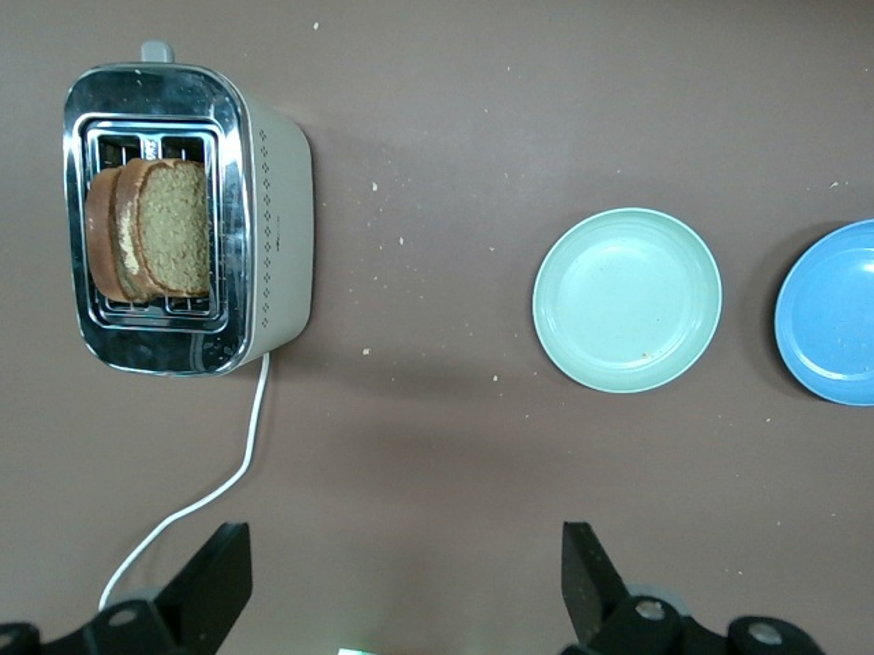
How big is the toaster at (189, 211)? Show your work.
Real size ≈ 24.4 cm
Edges: (183, 64), (196, 375)
Size in pixels = √((196 − 183)² + (375 − 64)²) = 311 px
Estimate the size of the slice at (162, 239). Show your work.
Real size ≈ 10.2 cm
Edges: (160, 161), (164, 296)
Size in pixels = √((164 − 160)² + (296 − 161)²) = 135 px
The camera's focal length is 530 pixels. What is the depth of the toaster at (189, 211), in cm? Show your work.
Distance from the camera = focal length × real size / size in pixels = 530 × 24.4 / 311 = 41.6 cm
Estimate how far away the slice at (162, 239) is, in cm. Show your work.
Distance from the camera = focal length × real size / size in pixels = 530 × 10.2 / 135 = 40.0 cm
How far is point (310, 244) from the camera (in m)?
0.568
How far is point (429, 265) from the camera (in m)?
0.592
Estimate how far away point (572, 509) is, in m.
0.627
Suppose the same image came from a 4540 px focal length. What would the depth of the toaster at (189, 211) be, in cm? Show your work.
Distance from the camera = focal length × real size / size in pixels = 4540 × 24.4 / 311 = 356.2 cm
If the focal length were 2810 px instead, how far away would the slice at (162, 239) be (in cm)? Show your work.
Distance from the camera = focal length × real size / size in pixels = 2810 × 10.2 / 135 = 212.3 cm
